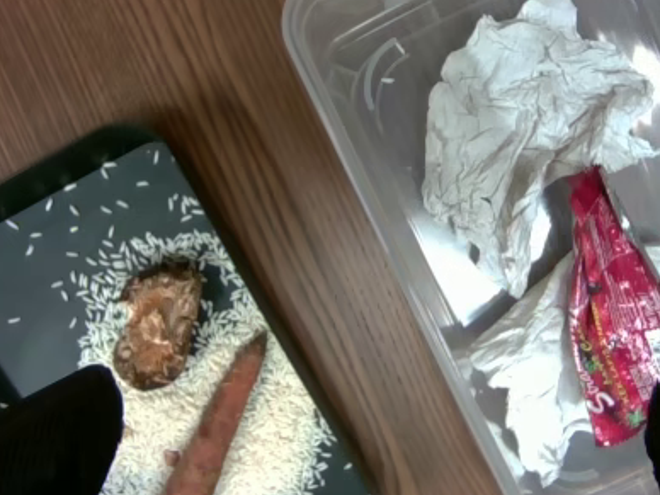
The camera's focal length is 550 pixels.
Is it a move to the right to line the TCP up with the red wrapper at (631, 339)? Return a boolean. True
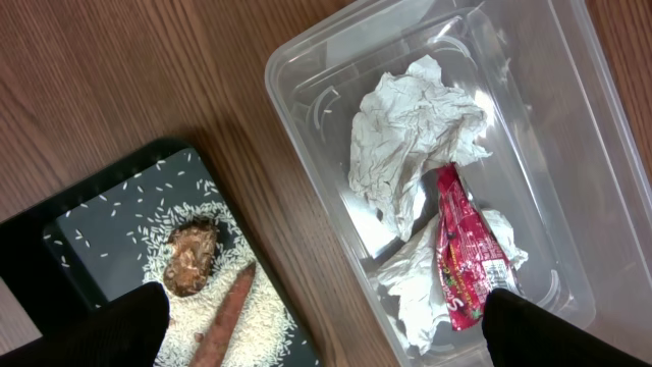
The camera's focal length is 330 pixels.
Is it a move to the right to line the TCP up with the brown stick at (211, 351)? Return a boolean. False
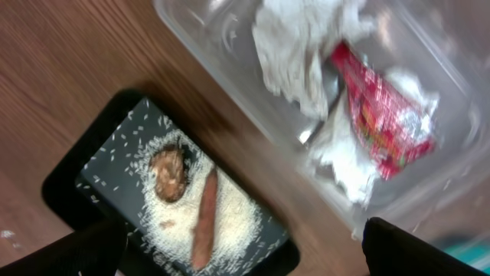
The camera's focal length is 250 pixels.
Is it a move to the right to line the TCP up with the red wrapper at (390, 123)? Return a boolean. True
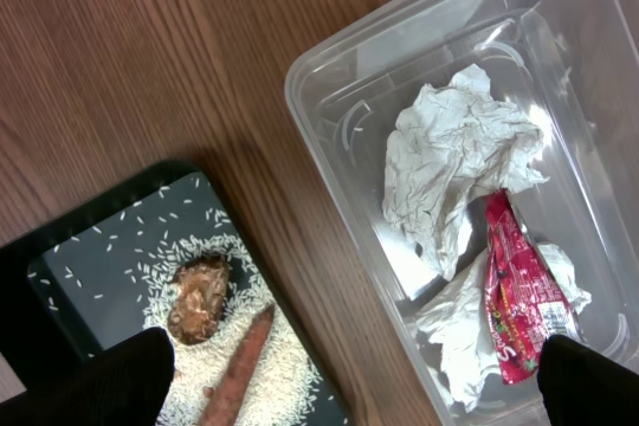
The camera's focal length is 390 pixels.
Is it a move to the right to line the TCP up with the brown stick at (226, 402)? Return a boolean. False
